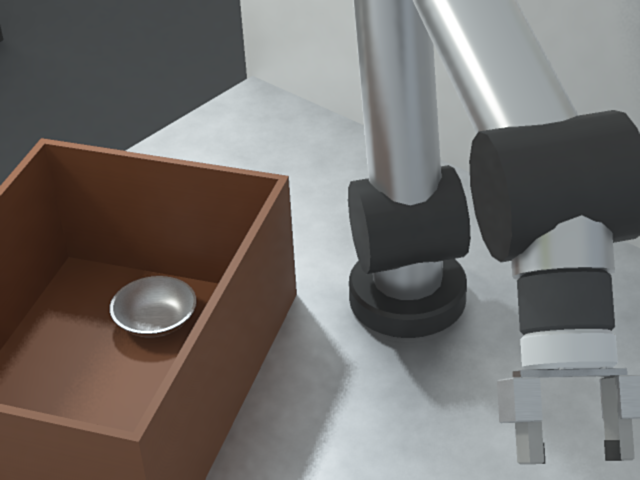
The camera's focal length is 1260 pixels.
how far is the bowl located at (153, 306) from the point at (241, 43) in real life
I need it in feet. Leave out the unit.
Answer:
6.2
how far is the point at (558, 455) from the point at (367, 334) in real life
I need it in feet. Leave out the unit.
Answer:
0.9
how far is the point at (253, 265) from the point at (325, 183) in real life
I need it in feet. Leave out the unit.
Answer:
1.2
